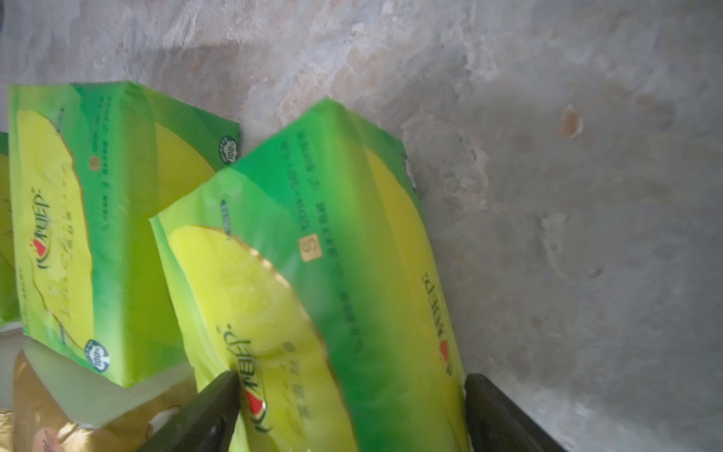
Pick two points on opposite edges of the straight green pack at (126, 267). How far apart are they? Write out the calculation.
Real size ≈ 13.1 cm
Edge pixels: (123, 82), (129, 385)
Apparent size = sqrt((129 - 123)^2 + (385 - 82)^2) = 303 px
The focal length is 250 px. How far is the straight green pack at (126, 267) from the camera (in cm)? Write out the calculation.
Depth = focal length * real size / apparent size = 250 * 13.1 / 303 = 10.8 cm
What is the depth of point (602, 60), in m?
0.094
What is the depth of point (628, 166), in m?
0.093
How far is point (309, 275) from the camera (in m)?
0.066
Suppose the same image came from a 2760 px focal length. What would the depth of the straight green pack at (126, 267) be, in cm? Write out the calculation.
Depth = focal length * real size / apparent size = 2760 * 13.1 / 303 = 119.3 cm
